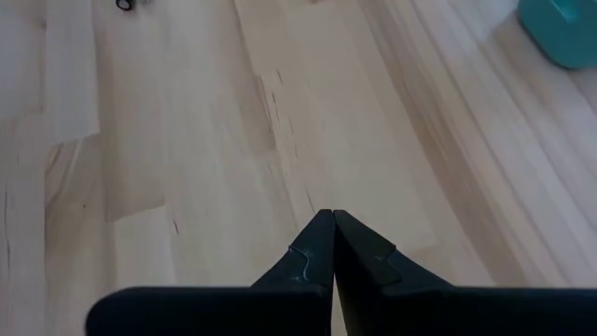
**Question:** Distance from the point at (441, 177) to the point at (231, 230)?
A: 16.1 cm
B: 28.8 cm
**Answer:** A: 16.1 cm

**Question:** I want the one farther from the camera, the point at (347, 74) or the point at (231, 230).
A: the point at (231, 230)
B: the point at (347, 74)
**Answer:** B: the point at (347, 74)

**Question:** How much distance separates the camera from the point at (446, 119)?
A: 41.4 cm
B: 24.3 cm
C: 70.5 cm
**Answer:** B: 24.3 cm

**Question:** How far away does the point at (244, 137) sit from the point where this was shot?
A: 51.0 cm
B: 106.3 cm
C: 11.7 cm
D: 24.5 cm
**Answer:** D: 24.5 cm

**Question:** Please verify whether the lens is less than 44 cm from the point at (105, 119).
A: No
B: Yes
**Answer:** B: Yes

